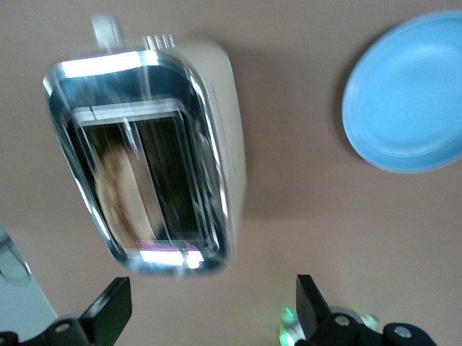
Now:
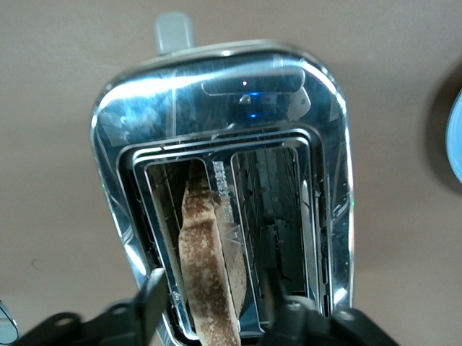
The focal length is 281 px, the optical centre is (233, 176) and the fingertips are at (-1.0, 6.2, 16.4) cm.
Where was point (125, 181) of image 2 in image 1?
[71, 136]
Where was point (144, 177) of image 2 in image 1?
[82, 133]
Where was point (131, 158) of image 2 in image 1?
[72, 119]
